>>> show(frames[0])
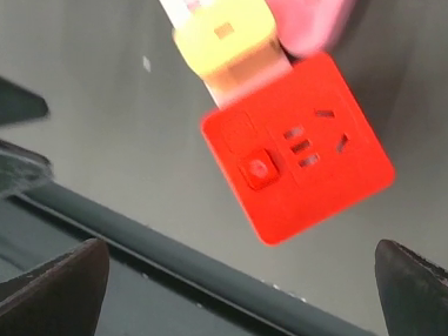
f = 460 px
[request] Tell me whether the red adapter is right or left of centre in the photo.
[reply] Right.
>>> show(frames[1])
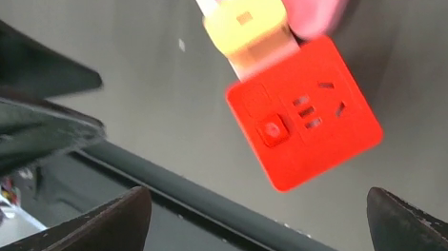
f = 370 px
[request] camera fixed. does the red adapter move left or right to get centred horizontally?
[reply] Left.
